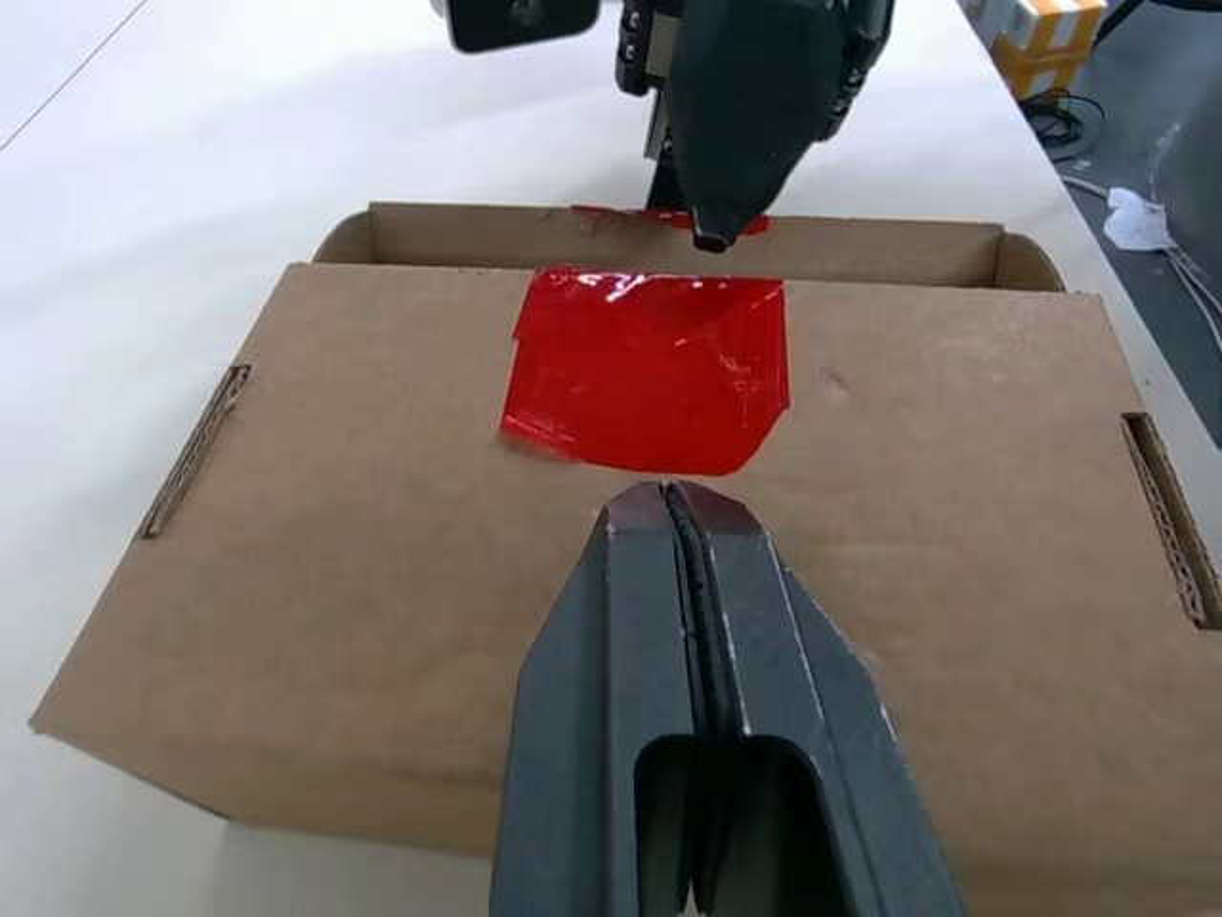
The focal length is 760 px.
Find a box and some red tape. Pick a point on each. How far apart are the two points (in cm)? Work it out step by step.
Box: at (298, 650), depth ~ 9.8 cm
Red tape: at (655, 373), depth ~ 12.4 cm
Offset in the image plane ~ 6.2 cm
Depth offset = 12.4 - 9.8 = 2.6 cm
Straight-line distance = sqrt(offset in the image plane**2 + depth offset**2) = sqrt(6.2**2 + 2.6**2) = 6.7 cm
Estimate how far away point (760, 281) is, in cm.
13.5
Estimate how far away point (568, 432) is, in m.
0.12
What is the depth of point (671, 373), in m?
0.12
